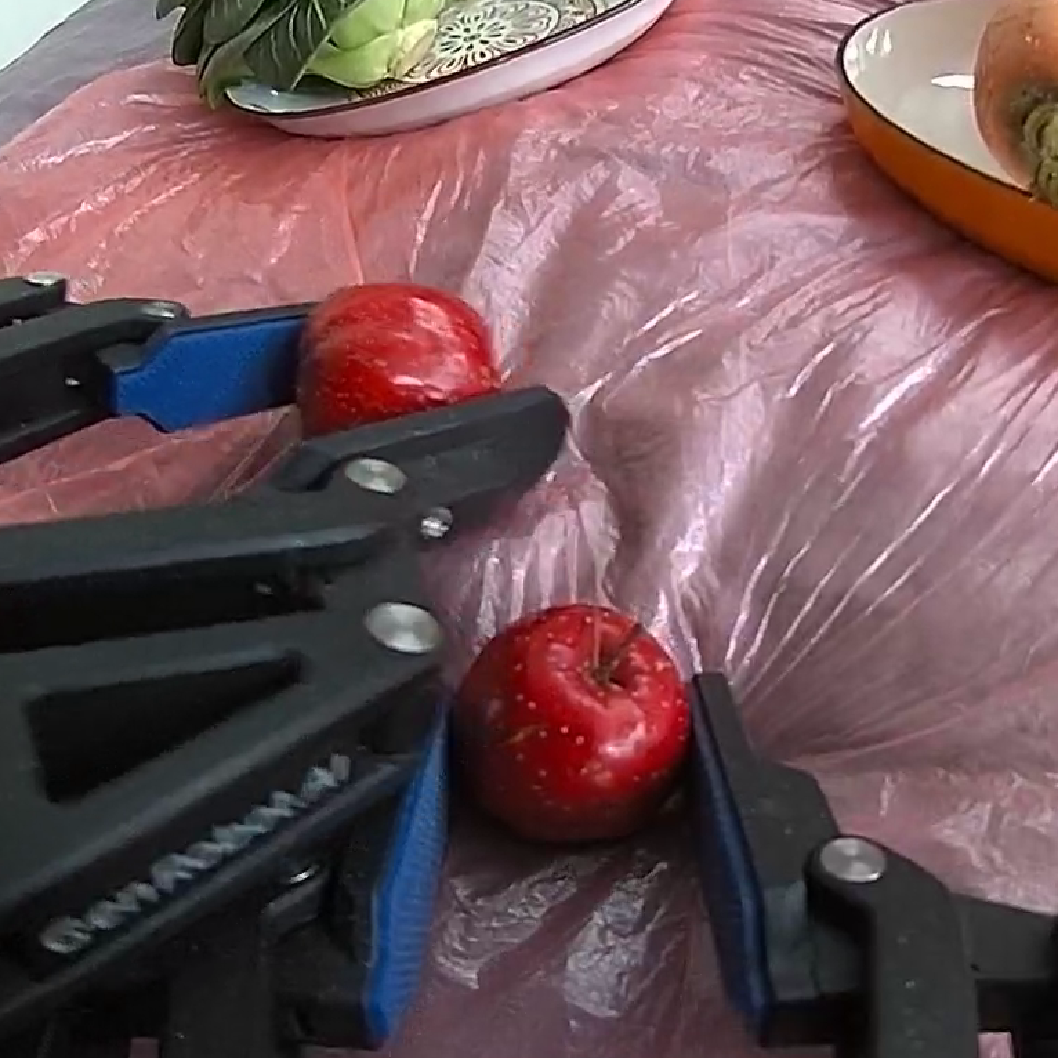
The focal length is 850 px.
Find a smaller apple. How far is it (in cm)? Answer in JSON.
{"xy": [571, 716], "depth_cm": 9.7}
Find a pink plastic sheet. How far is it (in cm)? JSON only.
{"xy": [862, 442], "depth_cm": 13.7}
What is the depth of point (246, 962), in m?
0.06
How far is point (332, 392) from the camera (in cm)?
12.7
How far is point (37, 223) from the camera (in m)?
0.22
